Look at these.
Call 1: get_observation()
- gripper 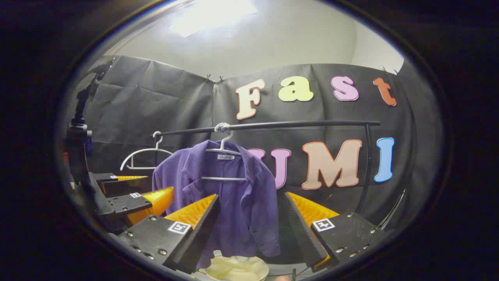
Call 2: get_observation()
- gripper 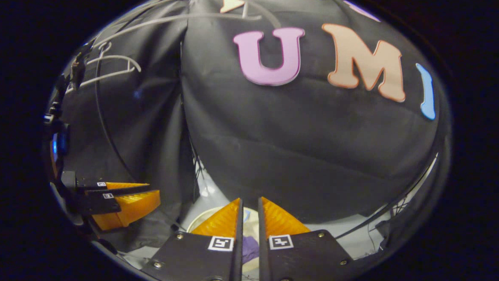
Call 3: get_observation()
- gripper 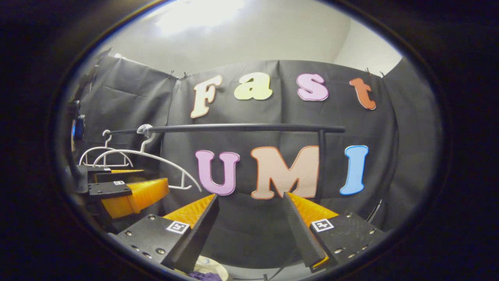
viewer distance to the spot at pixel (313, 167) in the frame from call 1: 0.610 meters.
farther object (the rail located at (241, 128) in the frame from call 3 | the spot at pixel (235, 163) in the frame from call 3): The spot at pixel (235, 163) in the frame from call 3.
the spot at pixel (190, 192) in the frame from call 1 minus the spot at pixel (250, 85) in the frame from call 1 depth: -0.621 meters.
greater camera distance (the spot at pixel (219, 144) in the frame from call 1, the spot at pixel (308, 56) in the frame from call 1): The spot at pixel (308, 56) in the frame from call 1.
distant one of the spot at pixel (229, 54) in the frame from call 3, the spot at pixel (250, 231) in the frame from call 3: The spot at pixel (229, 54) in the frame from call 3.
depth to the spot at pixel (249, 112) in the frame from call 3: 0.658 meters.
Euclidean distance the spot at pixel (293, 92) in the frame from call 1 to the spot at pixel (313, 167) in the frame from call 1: 0.551 meters.
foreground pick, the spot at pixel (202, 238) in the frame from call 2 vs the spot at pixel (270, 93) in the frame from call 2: The spot at pixel (202, 238) in the frame from call 2.
